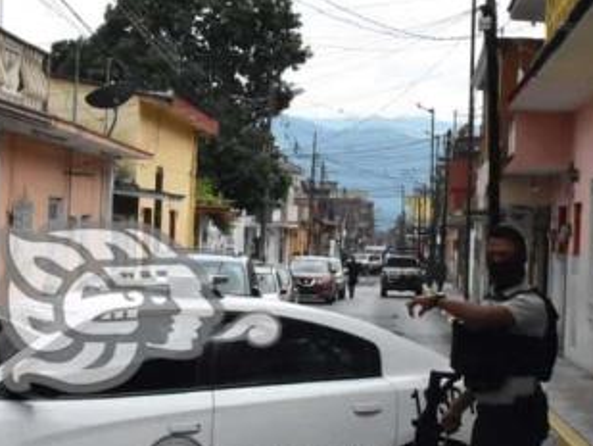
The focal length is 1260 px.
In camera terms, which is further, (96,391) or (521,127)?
(521,127)

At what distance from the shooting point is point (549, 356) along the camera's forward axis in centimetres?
515

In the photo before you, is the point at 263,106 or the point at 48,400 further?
the point at 263,106

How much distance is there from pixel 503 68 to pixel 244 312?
23.9 m

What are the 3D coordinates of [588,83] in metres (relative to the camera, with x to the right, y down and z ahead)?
(3.75, -1.79, 16.27)

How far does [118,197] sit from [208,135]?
10391 mm

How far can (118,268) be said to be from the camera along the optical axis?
28.0ft

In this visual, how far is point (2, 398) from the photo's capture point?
538 cm

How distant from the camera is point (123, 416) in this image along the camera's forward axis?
5.49 metres

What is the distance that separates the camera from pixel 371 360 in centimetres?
610

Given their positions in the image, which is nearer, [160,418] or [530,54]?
[160,418]

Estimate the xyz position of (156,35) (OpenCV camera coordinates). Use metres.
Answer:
(-4.56, -6.09, 40.95)

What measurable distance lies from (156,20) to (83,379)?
37.4 metres

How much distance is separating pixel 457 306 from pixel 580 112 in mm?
14809

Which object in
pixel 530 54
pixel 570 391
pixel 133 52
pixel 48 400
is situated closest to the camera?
pixel 48 400

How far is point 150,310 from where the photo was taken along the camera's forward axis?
233 inches

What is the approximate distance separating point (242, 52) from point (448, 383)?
37.8 metres

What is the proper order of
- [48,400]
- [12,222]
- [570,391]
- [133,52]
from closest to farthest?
1. [48,400]
2. [570,391]
3. [12,222]
4. [133,52]

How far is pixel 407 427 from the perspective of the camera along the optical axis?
5957 millimetres

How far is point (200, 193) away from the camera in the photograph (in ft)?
140

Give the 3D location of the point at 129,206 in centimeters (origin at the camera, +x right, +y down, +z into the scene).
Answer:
(-414, -40, 3116)

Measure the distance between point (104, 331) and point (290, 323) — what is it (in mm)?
880

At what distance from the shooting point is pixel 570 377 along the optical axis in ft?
53.3
